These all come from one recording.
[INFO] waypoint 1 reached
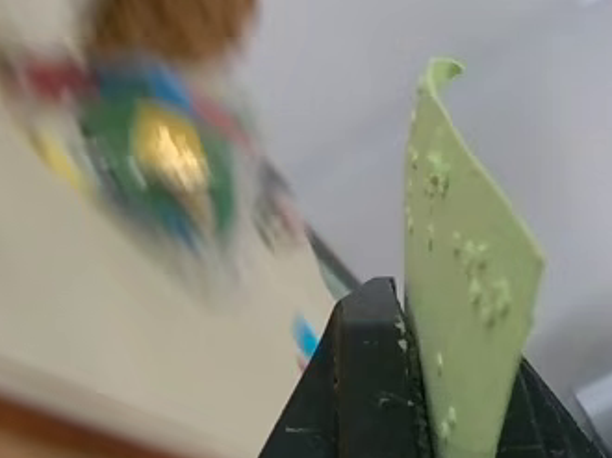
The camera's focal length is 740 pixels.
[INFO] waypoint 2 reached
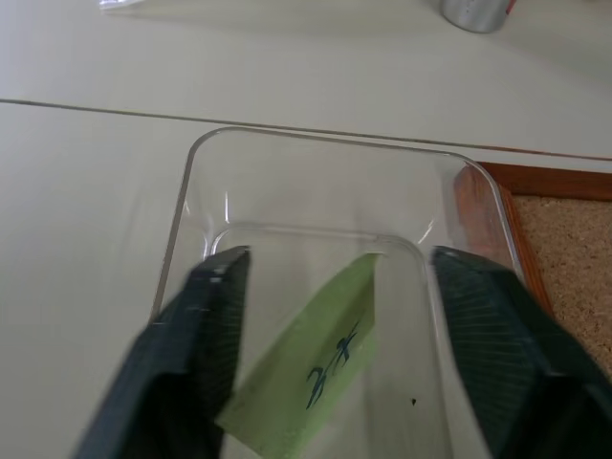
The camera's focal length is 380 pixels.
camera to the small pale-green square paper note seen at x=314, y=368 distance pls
3.6 inches
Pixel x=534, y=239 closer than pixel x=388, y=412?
no
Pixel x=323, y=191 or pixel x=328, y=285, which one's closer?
pixel x=328, y=285
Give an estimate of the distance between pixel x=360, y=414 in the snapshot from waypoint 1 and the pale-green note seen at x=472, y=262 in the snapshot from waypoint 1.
0.7 inches
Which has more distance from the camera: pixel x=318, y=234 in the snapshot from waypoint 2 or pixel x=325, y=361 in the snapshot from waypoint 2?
pixel x=318, y=234 in the snapshot from waypoint 2
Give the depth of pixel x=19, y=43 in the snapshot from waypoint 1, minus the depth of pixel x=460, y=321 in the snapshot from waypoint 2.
10.8 inches
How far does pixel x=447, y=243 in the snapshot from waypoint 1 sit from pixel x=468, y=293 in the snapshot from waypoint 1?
0.3 inches
